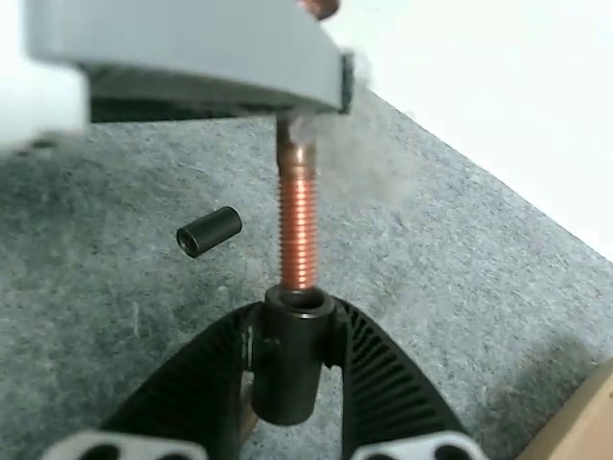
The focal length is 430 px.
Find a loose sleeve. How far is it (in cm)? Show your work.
Pixel: (209, 231)
Edge pixels: (180, 246), (238, 215)
Span in the image = sqrt((238 - 180)**2 + (246 - 215)**2) = 66 px
Real span ~ 3.7 cm
Depth = focal length * real span / span in the image = 430 * 3.7 / 66 = 24.1 cm
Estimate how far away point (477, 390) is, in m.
0.249
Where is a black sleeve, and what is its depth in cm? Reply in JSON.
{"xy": [289, 359], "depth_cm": 11.5}
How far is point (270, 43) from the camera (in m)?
0.064
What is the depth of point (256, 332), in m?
0.114
